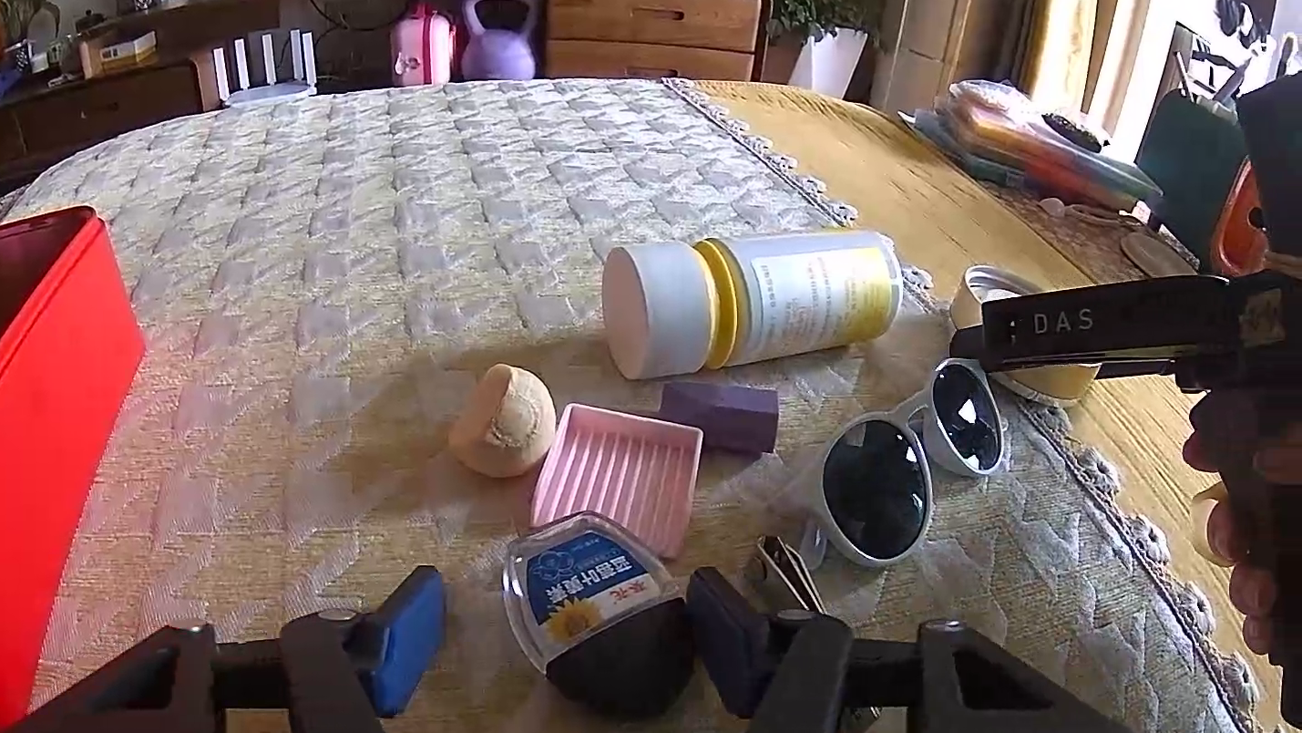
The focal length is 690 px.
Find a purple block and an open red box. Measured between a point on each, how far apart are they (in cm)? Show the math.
Purple block: pixel (722, 415), depth ≈ 20.2 cm
Open red box: pixel (27, 430), depth ≈ 14.9 cm
Difference across the image ≈ 20.0 cm
Depth difference = 20.2 - 14.9 = 5.3 cm
Straight-line distance = sqrt(difference across the image^2 + depth difference^2) = sqrt(20.0^2 + 5.3^2) = 20.7 cm
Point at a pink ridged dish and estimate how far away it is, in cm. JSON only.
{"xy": [620, 471], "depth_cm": 19.7}
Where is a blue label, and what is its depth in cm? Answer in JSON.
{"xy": [588, 603], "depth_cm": 15.0}
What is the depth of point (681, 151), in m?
0.40
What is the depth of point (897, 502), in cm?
17.9
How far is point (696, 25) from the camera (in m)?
1.38
